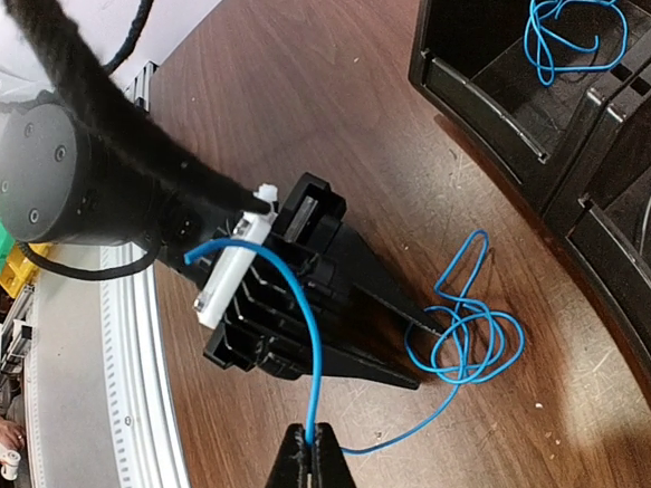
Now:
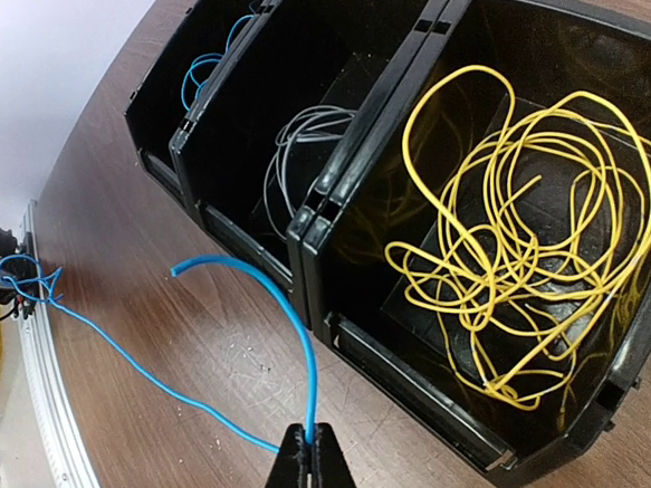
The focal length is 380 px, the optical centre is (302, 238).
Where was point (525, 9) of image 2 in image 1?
moved
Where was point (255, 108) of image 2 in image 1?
out of view
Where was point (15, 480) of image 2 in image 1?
[49, 375]
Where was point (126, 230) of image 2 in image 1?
[329, 146]
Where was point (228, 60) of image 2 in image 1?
out of view
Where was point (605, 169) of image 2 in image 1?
out of view
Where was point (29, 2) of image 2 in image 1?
out of view
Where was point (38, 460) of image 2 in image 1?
[90, 376]
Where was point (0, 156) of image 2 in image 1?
[126, 3]
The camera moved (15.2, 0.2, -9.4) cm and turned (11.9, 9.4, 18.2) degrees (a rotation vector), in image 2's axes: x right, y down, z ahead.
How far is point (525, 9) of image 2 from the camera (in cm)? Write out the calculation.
Match in image 1: it moved, so can't triangulate
Depth ≈ 11.6 cm
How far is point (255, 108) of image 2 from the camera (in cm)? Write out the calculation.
Match in image 1: out of view, so can't triangulate
Depth ≈ 23.3 cm
